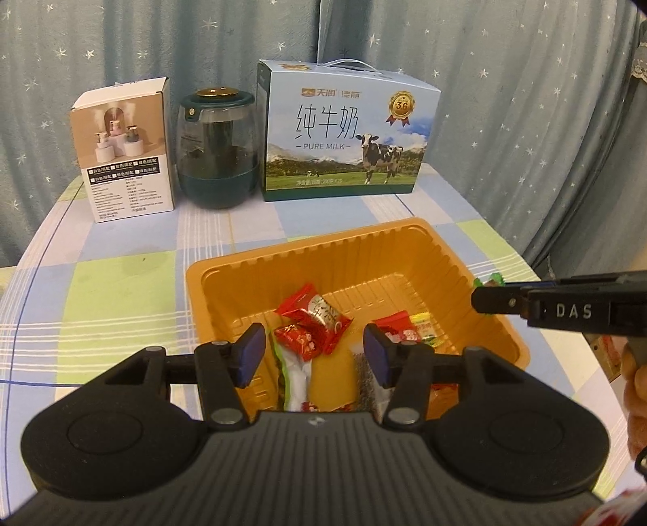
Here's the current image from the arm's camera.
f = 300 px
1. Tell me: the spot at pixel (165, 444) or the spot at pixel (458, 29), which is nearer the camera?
The spot at pixel (165, 444) is the nearer one.
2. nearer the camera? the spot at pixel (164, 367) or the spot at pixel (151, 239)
Should be the spot at pixel (164, 367).
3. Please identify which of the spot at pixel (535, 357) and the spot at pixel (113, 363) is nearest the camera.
The nearer one is the spot at pixel (113, 363).
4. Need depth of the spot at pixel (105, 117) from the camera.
It's roughly 0.282 m from the lens.
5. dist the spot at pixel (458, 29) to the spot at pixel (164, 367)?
About 0.781 m, straight-line.
